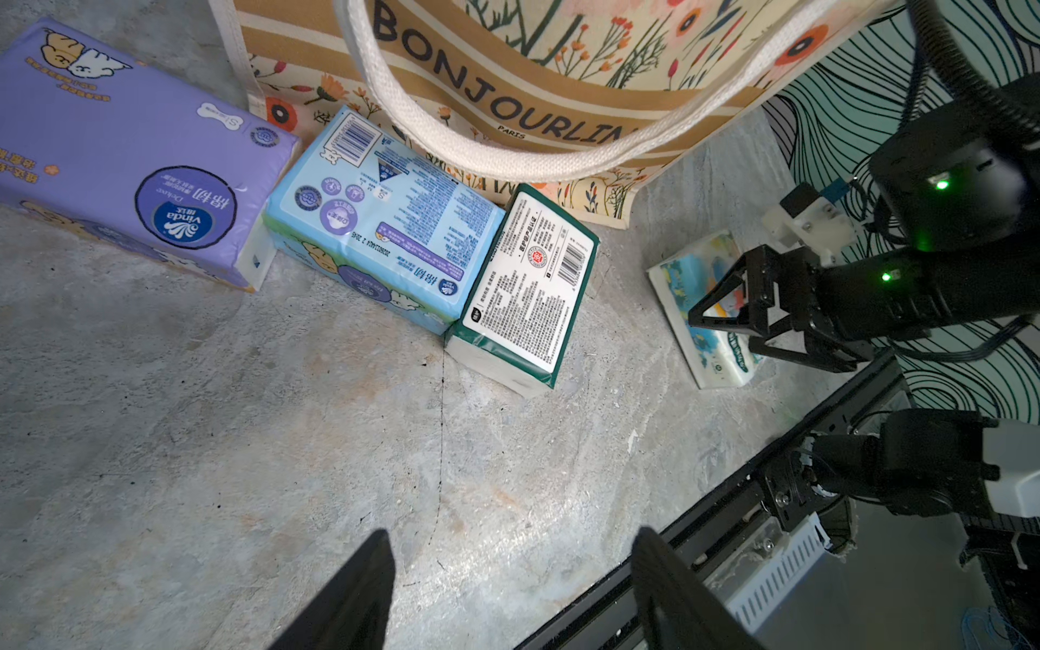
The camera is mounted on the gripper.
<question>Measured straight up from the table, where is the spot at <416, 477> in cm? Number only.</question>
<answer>0.0</answer>
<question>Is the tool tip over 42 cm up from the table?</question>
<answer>No</answer>
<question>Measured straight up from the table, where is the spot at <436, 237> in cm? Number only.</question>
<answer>5.8</answer>
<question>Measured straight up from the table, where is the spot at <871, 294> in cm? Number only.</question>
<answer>17.0</answer>
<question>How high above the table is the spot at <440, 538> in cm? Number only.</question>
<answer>0.0</answer>
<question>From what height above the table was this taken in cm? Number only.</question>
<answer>29.9</answer>
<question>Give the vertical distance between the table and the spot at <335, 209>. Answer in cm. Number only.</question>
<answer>5.8</answer>
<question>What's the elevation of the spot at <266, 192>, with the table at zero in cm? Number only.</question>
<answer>5.8</answer>
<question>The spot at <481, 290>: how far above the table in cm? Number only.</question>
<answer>5.6</answer>
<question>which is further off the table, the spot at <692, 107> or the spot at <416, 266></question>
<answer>spot at <692, 107></answer>
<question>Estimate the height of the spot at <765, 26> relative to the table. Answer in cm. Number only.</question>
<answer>21.0</answer>
